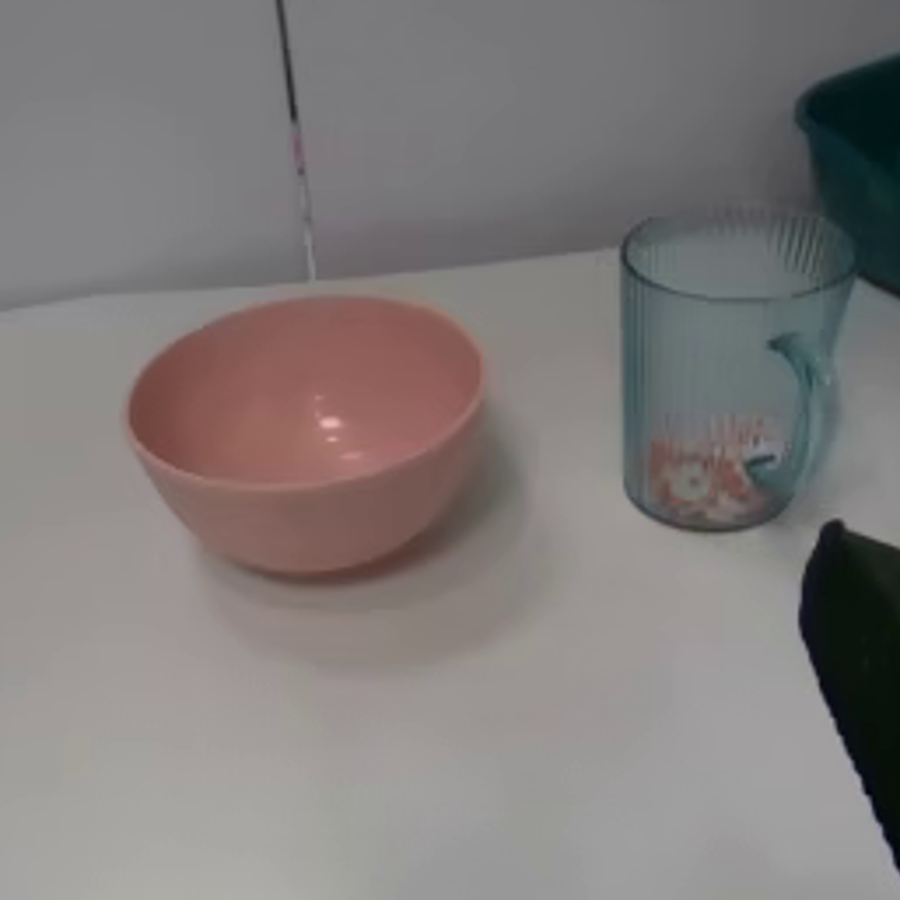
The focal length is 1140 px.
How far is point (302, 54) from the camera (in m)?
0.632
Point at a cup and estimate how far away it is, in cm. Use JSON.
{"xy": [730, 414], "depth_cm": 43.0}
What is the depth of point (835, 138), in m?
0.545
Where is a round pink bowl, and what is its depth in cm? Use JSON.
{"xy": [302, 411], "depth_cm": 52.4}
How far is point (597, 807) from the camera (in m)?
0.374
